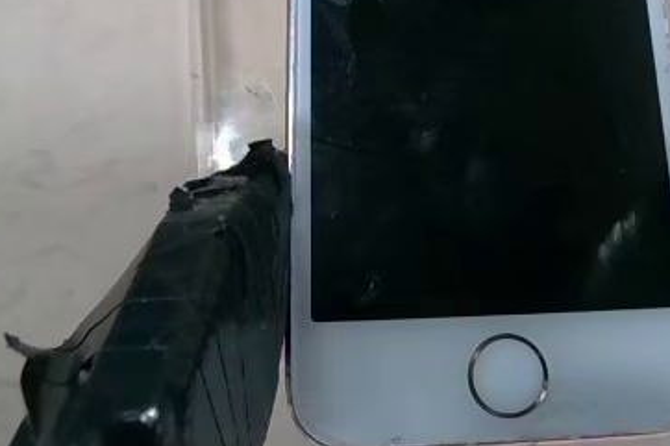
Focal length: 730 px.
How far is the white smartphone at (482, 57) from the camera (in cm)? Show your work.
Physical span ~ 5.5 cm
Endpoints: (290, 69), (668, 47)
Span in the image = sqrt((668 - 290)**2 + (69 - 47)**2) = 379 px
Depth = focal length * physical span / span in the image = 730 * 5.5 / 379 = 10.6 cm
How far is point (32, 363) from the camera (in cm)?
6.0
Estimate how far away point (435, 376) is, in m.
0.09
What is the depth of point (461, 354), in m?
0.09
